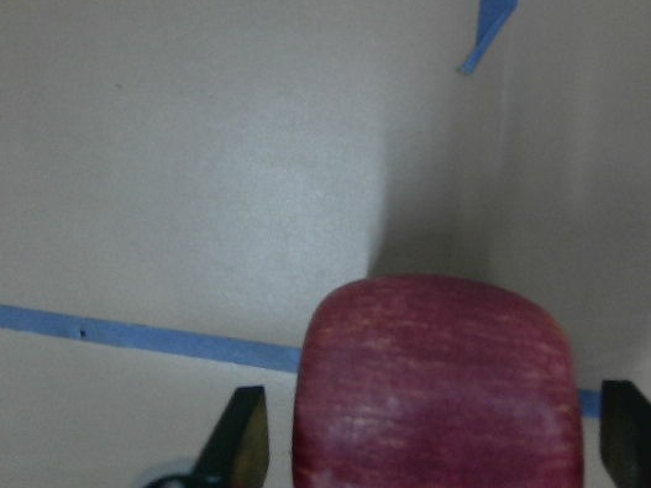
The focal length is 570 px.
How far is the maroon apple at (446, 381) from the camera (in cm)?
12.4
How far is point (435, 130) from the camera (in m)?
0.166
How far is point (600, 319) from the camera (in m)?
0.172
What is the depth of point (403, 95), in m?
0.165
